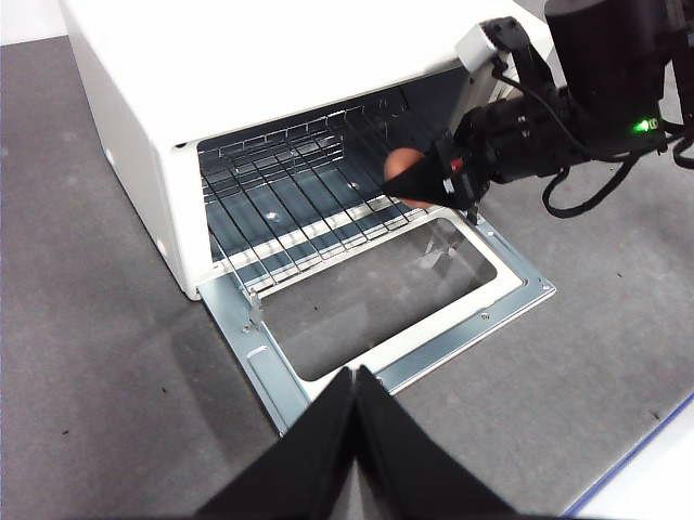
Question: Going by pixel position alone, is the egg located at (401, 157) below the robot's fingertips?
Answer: no

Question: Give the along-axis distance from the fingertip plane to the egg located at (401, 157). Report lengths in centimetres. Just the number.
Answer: 35.7

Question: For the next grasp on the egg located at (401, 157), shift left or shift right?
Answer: right

